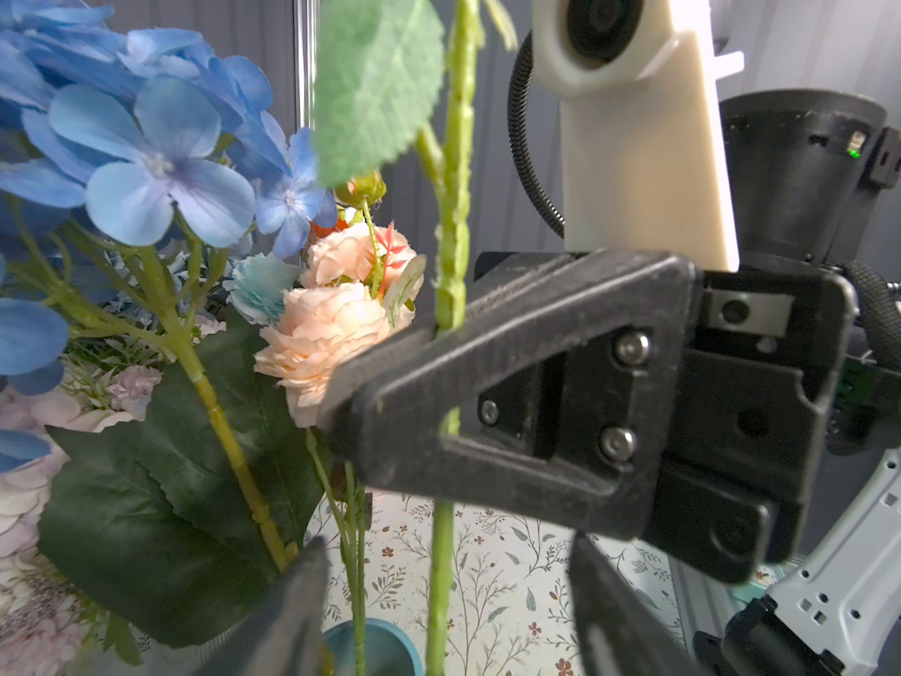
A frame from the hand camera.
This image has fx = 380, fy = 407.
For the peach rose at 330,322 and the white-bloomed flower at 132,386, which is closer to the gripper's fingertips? the peach rose
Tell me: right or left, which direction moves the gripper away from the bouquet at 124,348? right
